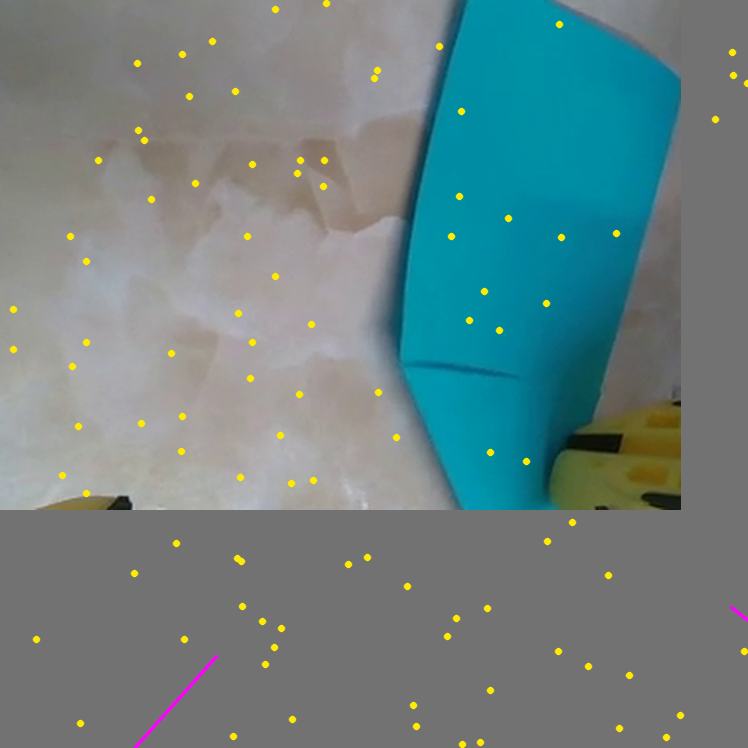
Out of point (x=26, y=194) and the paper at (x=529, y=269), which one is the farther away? the paper at (x=529, y=269)
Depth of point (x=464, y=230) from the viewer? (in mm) 197 millimetres
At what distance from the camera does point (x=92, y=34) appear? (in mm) 138 millimetres
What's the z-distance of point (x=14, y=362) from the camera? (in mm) 138 millimetres
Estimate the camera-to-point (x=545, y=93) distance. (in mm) 209 millimetres
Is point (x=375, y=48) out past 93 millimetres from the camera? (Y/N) Y
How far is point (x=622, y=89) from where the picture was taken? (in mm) 228 millimetres
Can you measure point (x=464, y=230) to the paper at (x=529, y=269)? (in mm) 28 millimetres
